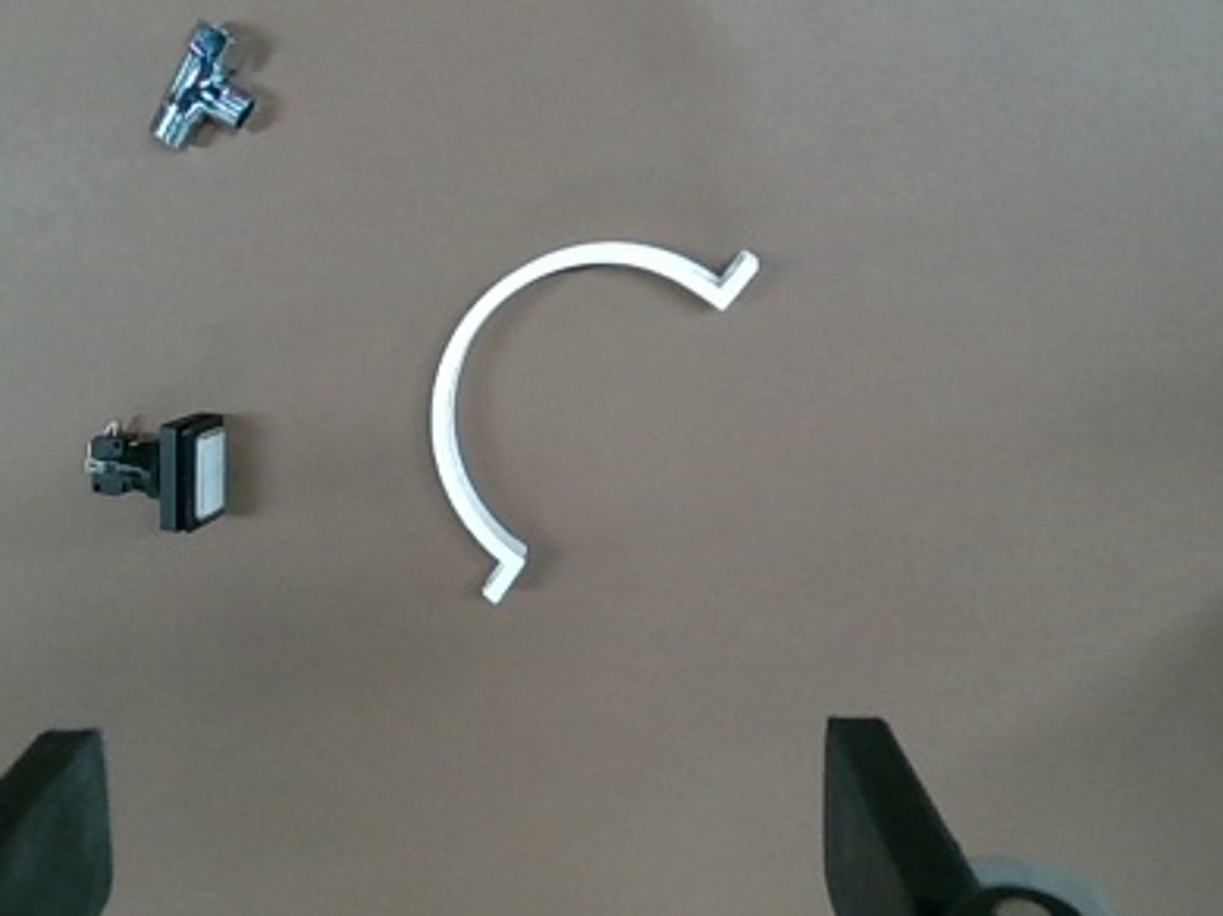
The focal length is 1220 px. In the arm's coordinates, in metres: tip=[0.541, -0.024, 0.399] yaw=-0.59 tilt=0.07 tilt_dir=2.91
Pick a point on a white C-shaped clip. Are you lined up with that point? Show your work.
White C-shaped clip: pixel (716, 290)
Where the gripper would land: (582, 327)
Gap right in the picture ≈ 0.060 m
Gap up in the picture ≈ 0.018 m
Picture right, in the arm's axes = (cos(yaw), sin(yaw)) = (cos(-0.59), sin(-0.59)) = (0.831, -0.556)
Picture up, in the arm's axes = (-sin(yaw), cos(yaw)) = (0.556, 0.831)
Move = gap right × picture right + gap up × picture up = 0.060 × (0.831, -0.556) + 0.018 × (0.556, 0.831) = (0.060, -0.018) m
Target = tip + move = (0.541, -0.024) + (0.060, -0.018) = (0.601, -0.042) m
Distance to move = √(0.060² + (-0.018)²) = 0.063 m
Lined up (within 0.02 m)? 0.063 ≥ 0.02, so no
